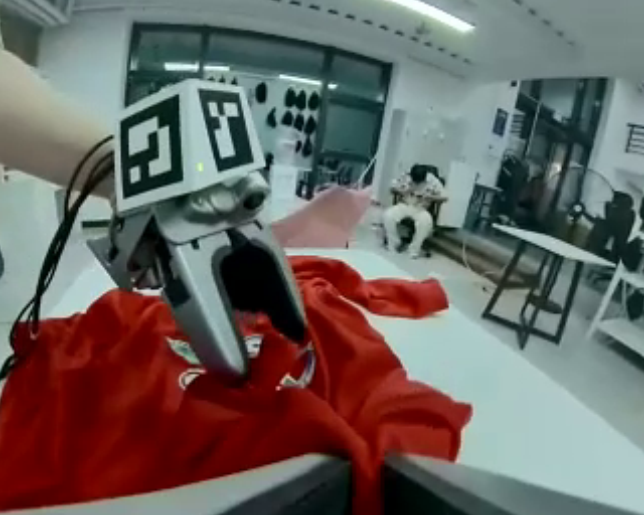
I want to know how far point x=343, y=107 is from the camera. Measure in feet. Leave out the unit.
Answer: 14.5
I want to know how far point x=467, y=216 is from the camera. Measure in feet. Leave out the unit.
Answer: 16.2
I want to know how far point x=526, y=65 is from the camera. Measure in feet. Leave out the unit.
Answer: 10.4
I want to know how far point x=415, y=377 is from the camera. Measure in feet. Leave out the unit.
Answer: 1.0
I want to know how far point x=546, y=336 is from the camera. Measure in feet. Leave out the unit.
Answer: 6.4
